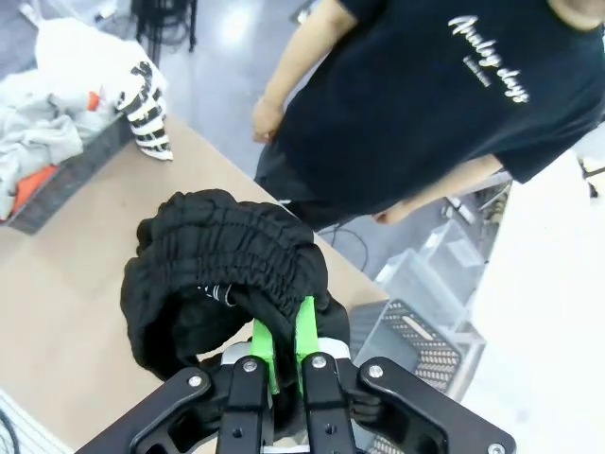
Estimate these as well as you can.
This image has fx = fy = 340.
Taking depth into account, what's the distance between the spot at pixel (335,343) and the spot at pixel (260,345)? 2.7 cm
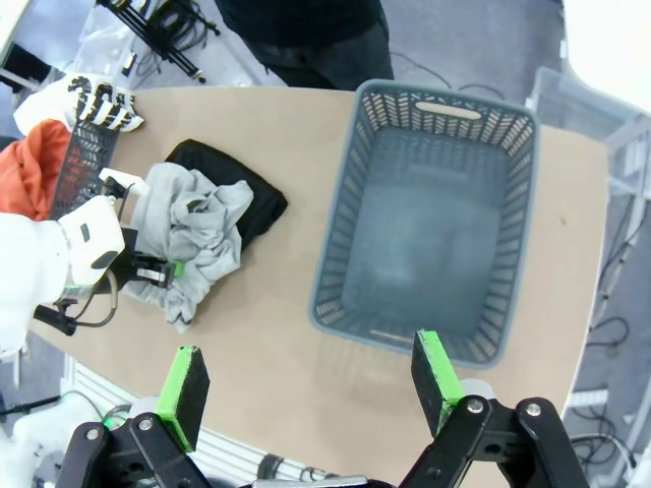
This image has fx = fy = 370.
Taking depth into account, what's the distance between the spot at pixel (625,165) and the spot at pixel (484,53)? 76.9 cm
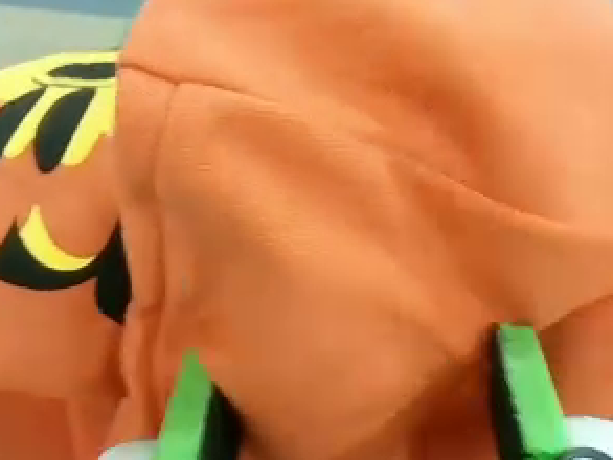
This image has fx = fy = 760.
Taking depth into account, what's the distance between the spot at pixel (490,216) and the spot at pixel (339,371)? 3.5 cm
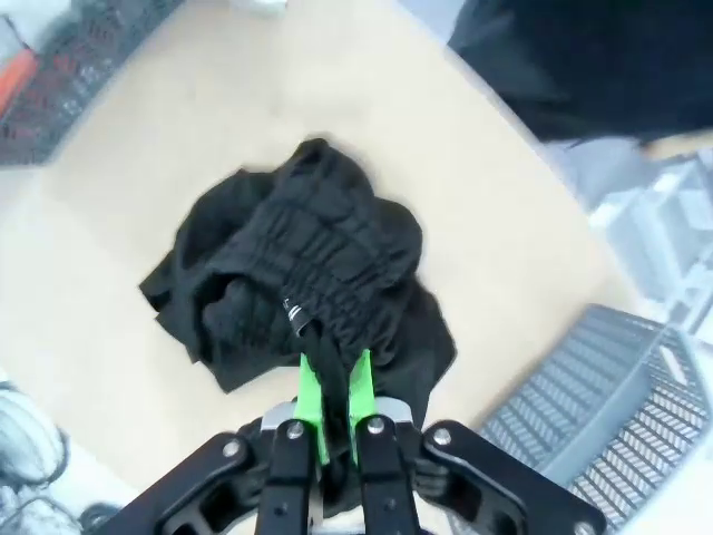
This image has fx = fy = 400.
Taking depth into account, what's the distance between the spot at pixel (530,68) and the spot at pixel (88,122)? 53.5 cm
